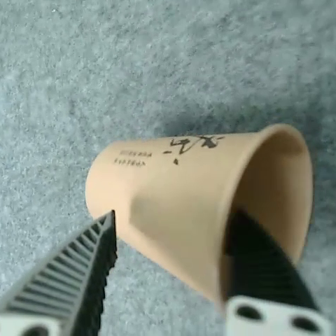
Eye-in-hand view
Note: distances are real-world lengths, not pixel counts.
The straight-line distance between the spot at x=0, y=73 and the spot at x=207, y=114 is 172mm.
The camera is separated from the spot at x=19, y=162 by 222mm.
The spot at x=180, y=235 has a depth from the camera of 107mm.
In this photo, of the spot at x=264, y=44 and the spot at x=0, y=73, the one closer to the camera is the spot at x=264, y=44.
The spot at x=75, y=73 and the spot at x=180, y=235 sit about 147mm from each other.
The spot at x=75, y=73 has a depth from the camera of 208mm.
